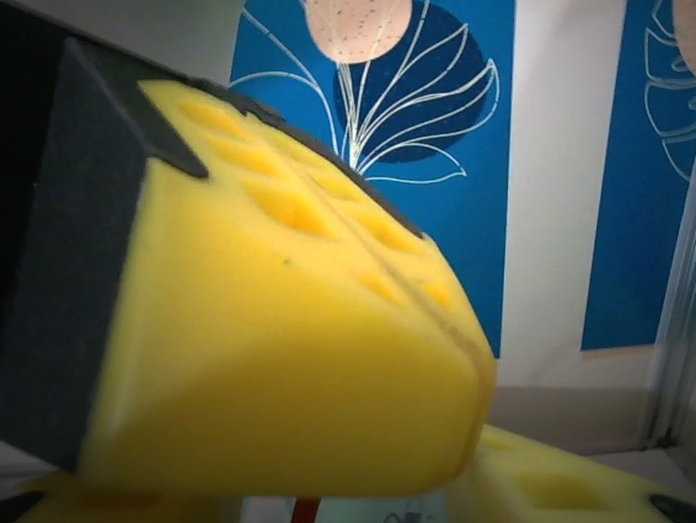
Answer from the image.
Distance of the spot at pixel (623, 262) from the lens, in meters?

~0.595 metres.

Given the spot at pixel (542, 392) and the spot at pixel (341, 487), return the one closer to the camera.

The spot at pixel (341, 487).

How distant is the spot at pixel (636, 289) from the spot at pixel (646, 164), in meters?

~0.162 metres.

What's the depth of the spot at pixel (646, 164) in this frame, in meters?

~0.544 metres.

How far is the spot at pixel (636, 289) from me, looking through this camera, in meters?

~0.612 metres.

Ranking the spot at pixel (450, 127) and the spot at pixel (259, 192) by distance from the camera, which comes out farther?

The spot at pixel (450, 127).

